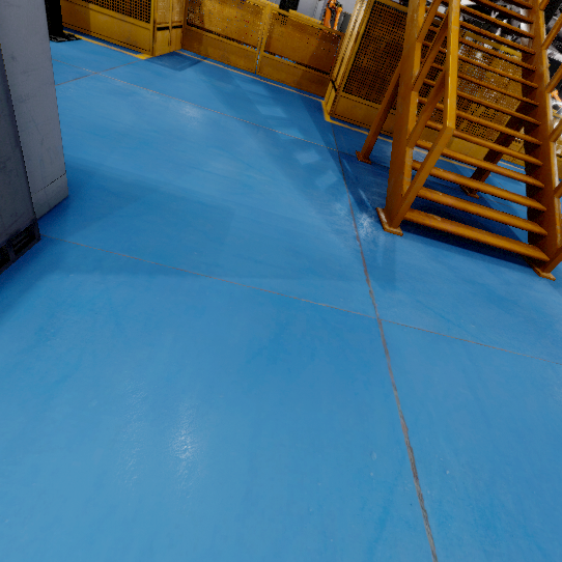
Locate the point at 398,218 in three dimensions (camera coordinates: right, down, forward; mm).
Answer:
(1348, -722, 3762)

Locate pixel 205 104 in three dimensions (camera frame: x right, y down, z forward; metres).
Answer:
(-1.26, -2.98, 5.54)

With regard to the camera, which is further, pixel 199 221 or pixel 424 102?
pixel 424 102

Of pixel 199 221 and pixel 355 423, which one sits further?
pixel 199 221

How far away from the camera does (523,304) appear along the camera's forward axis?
11.3 feet

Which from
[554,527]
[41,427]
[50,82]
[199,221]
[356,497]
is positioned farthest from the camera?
[199,221]

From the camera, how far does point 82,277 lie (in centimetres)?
209

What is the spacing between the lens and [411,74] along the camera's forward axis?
4356 mm

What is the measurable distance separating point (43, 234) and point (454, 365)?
3047 mm

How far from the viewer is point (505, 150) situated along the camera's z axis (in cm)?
442

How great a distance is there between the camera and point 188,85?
6098 mm

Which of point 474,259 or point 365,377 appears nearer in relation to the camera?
point 365,377

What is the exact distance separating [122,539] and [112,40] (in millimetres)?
8759

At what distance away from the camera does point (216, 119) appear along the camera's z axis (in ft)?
16.7

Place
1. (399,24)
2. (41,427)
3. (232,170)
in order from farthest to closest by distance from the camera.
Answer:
(399,24) > (232,170) > (41,427)

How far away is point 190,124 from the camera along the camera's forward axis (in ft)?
15.1

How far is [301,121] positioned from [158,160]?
3830 mm

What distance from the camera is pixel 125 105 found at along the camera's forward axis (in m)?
4.48

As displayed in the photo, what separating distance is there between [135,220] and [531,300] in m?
4.04

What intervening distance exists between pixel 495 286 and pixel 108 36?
853cm

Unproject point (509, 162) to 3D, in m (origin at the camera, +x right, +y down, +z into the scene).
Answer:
(6.89, -3.58, 9.81)

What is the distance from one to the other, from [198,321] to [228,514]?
3.40 ft

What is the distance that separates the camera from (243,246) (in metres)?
2.81
